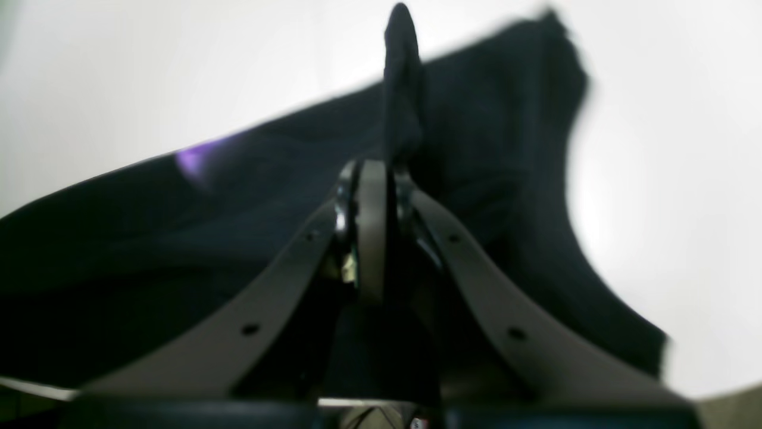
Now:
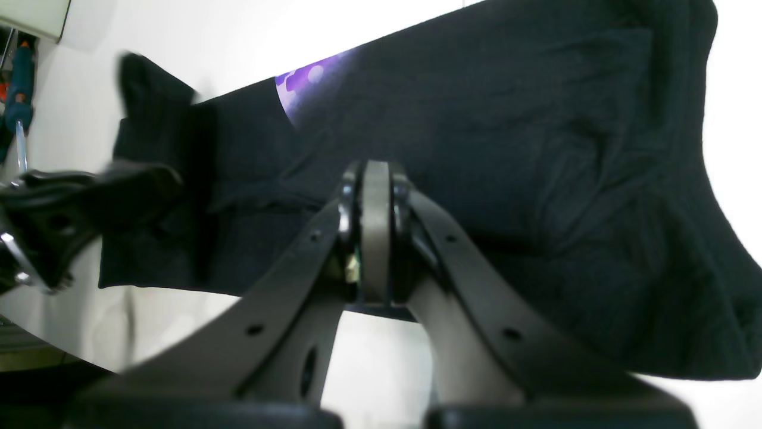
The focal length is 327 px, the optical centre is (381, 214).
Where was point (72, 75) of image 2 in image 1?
out of view
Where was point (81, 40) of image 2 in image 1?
out of view
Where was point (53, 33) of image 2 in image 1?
out of view
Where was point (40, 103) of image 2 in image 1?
out of view
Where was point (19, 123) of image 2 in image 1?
out of view
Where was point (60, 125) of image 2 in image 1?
out of view
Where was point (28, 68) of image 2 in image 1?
out of view
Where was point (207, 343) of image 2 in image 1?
on the gripper
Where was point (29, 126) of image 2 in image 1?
out of view
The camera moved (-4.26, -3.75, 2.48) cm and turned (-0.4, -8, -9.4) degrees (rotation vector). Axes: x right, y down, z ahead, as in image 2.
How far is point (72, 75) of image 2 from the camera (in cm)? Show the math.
Match in image 1: out of view, so can't triangulate
Depth: about 44.9 cm
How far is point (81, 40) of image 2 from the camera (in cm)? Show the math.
Match in image 1: out of view, so can't triangulate
Depth: about 44.3 cm
